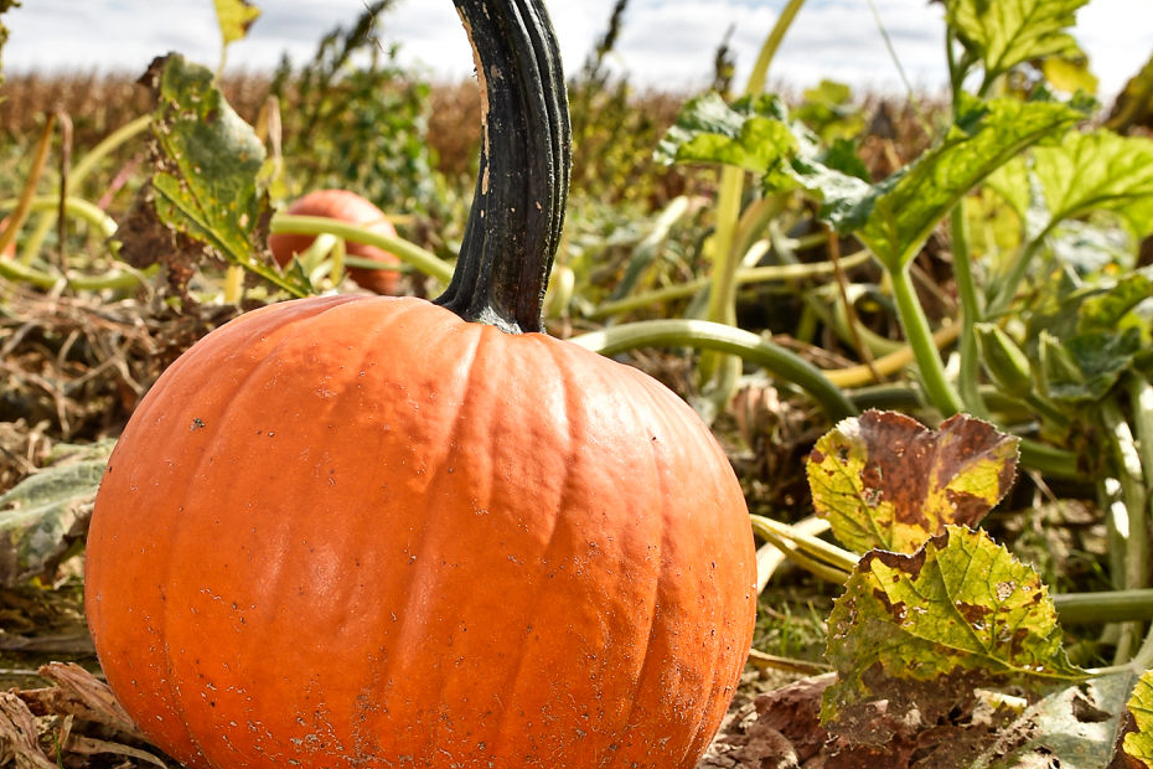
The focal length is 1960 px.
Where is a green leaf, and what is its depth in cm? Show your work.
Position in the image: (945, 175)
Endpoints: (854, 235), (1060, 101)
Size in the image = sqrt((1060 - 854)^2 + (235 - 101)^2) = 246 px
Actual size: about 8.3 cm
Depth = focal length * actual size / size in the image = 1960 * 8.3 / 246 = 66.1 cm
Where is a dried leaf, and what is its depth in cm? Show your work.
Position in the image: (941, 618)
Endpoints: (828, 634), (1050, 605)
Size in the image = sqrt((1050 - 828)^2 + (634 - 605)^2) = 224 px
Actual size: about 5.9 cm
Depth = focal length * actual size / size in the image = 1960 * 5.9 / 224 = 51.6 cm
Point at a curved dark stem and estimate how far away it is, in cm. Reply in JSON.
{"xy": [501, 75], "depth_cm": 51.4}
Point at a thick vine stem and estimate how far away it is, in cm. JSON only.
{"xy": [785, 22], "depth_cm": 80.9}
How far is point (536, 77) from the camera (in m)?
0.51
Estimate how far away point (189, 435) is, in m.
0.49
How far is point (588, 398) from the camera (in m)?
0.49
